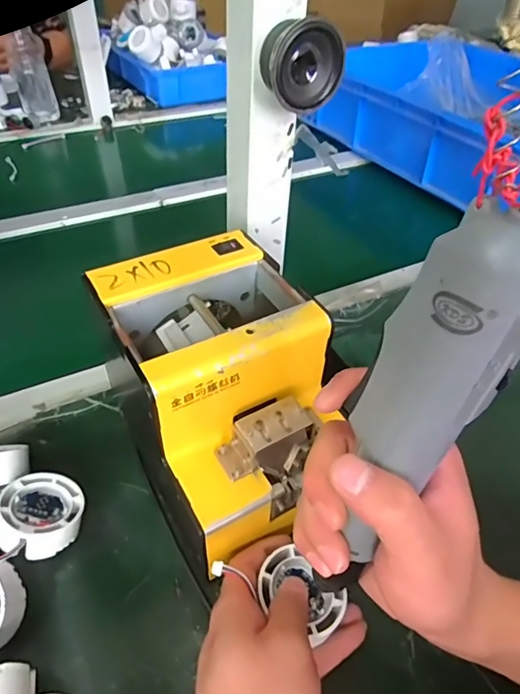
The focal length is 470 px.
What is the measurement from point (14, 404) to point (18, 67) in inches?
30.08

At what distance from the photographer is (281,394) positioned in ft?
1.058

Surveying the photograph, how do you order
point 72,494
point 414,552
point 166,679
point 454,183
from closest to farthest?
point 414,552 < point 166,679 < point 72,494 < point 454,183

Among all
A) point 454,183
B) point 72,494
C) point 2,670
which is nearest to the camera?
point 2,670

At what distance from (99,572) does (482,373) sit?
28.6 cm

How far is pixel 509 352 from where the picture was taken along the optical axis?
147mm

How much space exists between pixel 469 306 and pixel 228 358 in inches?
6.07

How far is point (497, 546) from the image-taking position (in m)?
0.384

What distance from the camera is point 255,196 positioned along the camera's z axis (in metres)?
0.386

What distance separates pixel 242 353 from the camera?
0.914ft

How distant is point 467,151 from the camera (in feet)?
2.198

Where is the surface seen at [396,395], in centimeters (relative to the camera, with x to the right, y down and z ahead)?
(5.2, 1.8, 18.0)

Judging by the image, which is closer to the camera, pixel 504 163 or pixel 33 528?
pixel 504 163

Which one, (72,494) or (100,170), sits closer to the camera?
(72,494)

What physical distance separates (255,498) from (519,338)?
0.618ft

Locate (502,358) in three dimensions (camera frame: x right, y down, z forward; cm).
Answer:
(7.6, 0.4, 14.9)

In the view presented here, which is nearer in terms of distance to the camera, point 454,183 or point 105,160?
point 454,183

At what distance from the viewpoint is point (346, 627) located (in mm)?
288

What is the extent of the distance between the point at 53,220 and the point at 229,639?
2.006ft

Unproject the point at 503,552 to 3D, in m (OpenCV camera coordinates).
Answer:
(0.196, 0.166, 0.381)

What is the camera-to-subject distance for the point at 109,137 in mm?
945

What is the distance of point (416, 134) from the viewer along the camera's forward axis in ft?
2.429
